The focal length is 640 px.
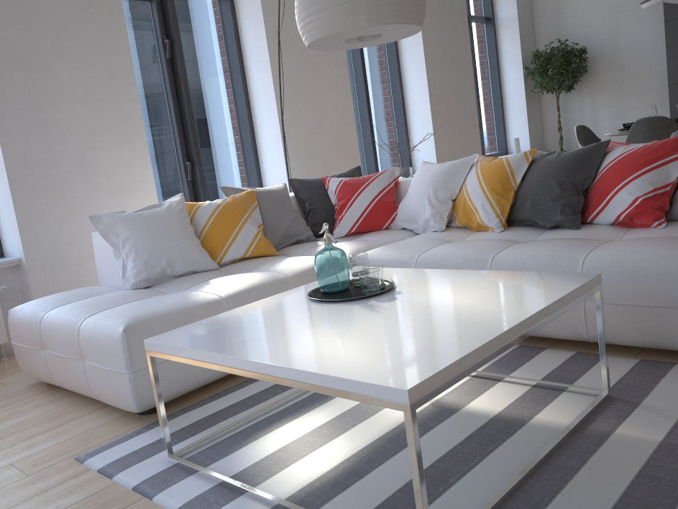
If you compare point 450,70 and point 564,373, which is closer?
point 564,373

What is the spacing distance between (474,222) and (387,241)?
51 cm

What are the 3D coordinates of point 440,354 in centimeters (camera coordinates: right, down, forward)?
(25, 24, 156)

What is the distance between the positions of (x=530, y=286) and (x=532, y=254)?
0.70 meters

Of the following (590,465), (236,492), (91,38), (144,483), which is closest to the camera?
(590,465)

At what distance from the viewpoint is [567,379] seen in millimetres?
2400

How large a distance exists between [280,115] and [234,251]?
2253mm

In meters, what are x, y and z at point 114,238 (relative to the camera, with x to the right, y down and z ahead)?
(-1.18, -0.08, 3.33)

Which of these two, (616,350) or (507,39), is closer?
(616,350)

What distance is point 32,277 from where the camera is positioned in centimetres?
398

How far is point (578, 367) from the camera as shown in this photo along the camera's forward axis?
2503 mm

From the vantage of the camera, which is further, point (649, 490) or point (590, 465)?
point (590, 465)

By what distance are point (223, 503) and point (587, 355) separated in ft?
5.19

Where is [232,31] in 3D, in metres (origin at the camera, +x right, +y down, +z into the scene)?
(-0.93, -1.95, 5.56)

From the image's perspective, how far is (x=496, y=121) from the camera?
906 cm

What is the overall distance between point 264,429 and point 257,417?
13 centimetres

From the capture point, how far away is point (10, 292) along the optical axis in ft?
13.2

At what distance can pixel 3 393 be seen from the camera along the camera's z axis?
3.24m

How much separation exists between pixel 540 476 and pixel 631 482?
0.75 feet

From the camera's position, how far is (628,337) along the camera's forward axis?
251cm

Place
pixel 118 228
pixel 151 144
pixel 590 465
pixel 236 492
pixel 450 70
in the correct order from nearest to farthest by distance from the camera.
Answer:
pixel 590 465 → pixel 236 492 → pixel 118 228 → pixel 151 144 → pixel 450 70

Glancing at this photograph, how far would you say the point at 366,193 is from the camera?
410cm

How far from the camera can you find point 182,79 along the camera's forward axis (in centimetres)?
517
